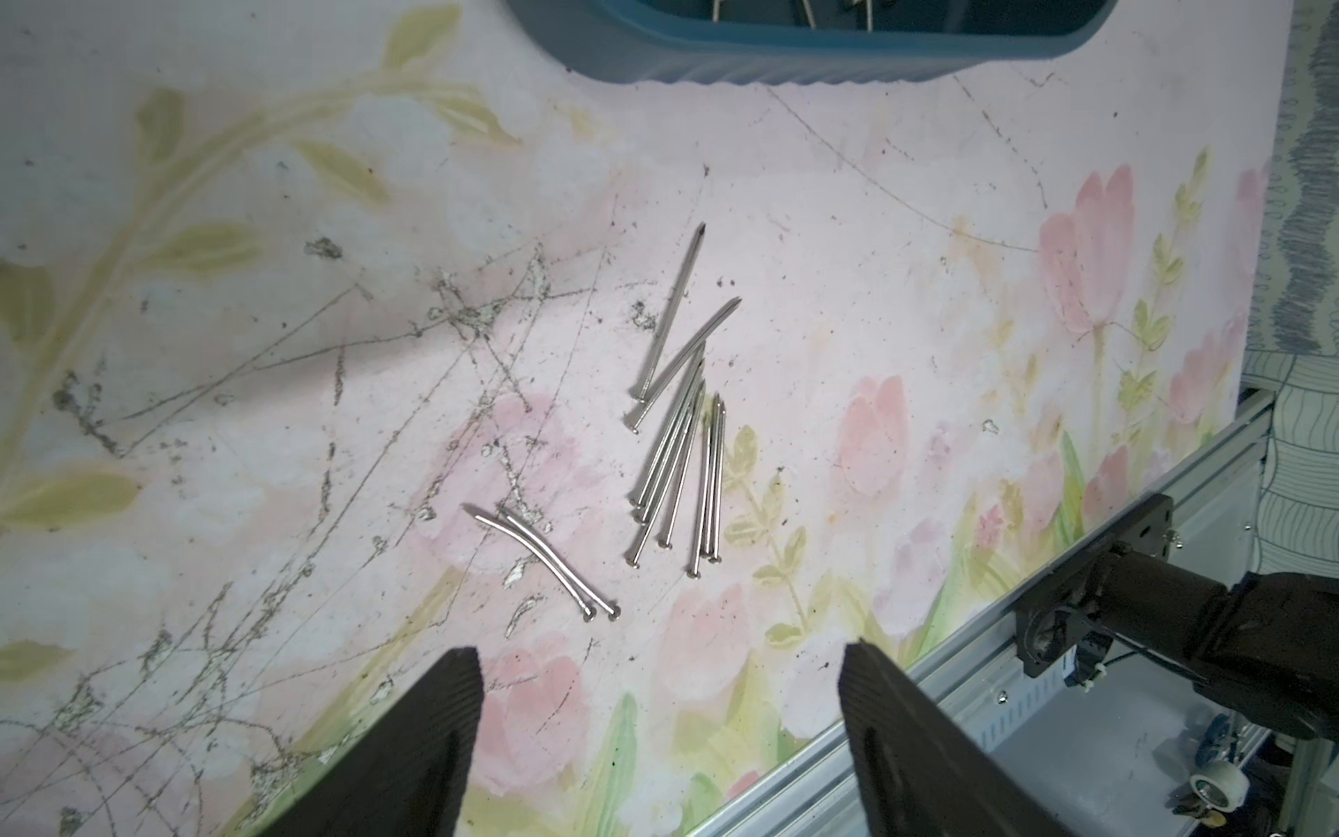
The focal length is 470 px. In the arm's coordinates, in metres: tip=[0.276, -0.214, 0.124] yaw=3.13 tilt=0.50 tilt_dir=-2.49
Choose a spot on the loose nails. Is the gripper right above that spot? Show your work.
Loose nails: at (673, 448)
Where the gripper would land: (555, 493)
Offset right in the image ≈ 0.054 m
Offset up in the image ≈ 0.012 m
Image right, in the arm's axes = (cos(yaw), sin(yaw)) = (cos(3.13), sin(3.13)) = (-1.000, 0.012)
Image up, in the arm's axes = (-sin(yaw), cos(yaw)) = (-0.012, -1.000)
Move = offset right * image right + offset up * image up = 0.054 * (-1.000, 0.012) + 0.012 * (-0.012, -1.000) = (-0.054, -0.011) m
Target = tip + move = (0.276, -0.214) + (-0.054, -0.011) = (0.222, -0.225) m
Distance to move = sqrt((-0.054)^2 + (-0.011)^2) = 0.055 m
Lined up (within 0.02 m)? 0.055 >= 0.02, so no
